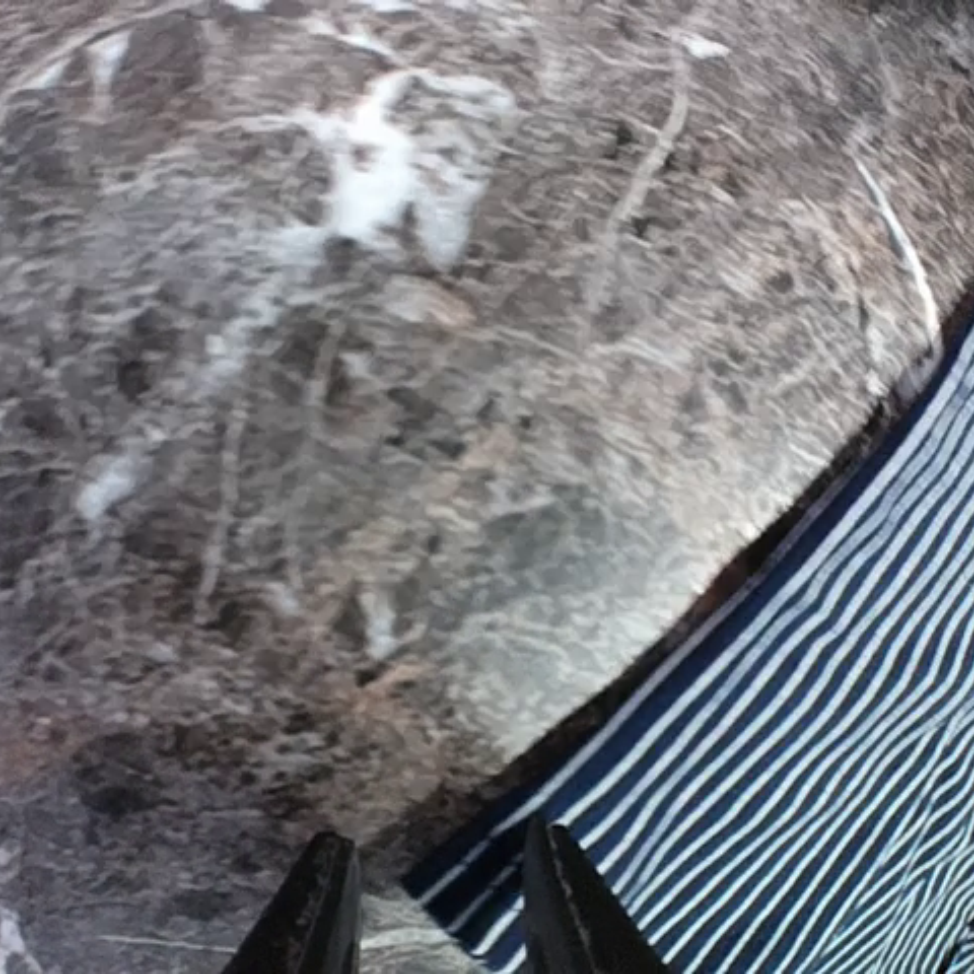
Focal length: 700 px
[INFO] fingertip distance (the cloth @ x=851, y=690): 85 millimetres
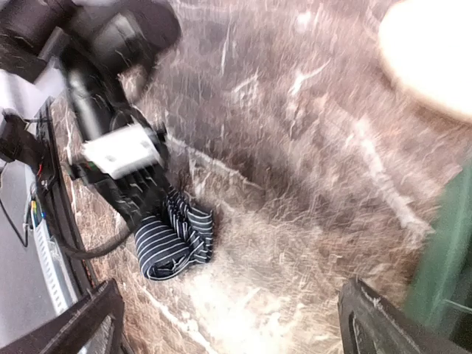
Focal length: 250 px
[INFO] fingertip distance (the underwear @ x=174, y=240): 152 millimetres
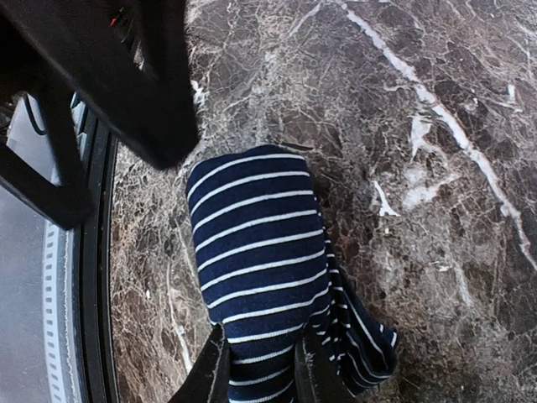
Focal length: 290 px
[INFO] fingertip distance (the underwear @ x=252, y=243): 42 millimetres
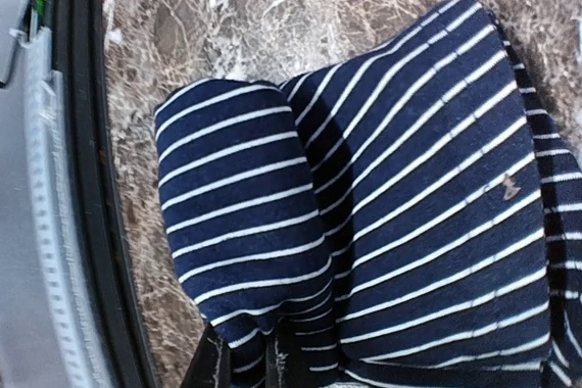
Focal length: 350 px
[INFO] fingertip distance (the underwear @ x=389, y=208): 56 millimetres
